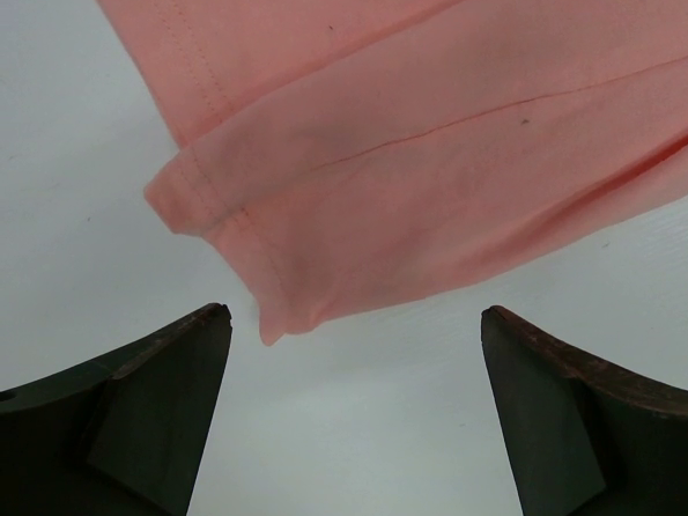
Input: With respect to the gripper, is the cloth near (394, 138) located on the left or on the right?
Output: Right
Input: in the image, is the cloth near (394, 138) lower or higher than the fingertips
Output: Higher
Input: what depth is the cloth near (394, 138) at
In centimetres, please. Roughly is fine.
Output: Approx. 17 cm
